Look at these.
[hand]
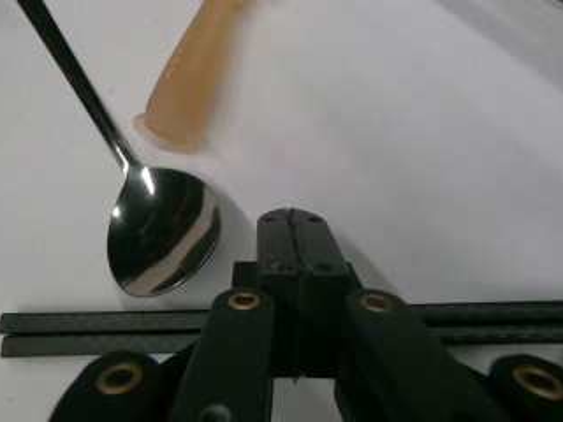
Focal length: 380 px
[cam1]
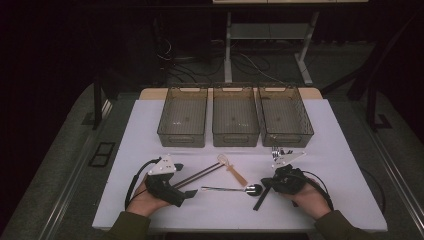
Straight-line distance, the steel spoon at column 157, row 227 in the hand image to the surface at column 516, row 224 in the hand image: 104 mm.
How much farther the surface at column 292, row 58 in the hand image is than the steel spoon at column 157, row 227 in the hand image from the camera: 30 mm.
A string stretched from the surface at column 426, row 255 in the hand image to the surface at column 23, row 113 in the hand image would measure 152 mm.
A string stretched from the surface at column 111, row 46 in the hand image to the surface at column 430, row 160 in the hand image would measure 129 mm.
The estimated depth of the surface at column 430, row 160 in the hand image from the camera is 123 mm.
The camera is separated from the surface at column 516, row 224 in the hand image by 114 mm.
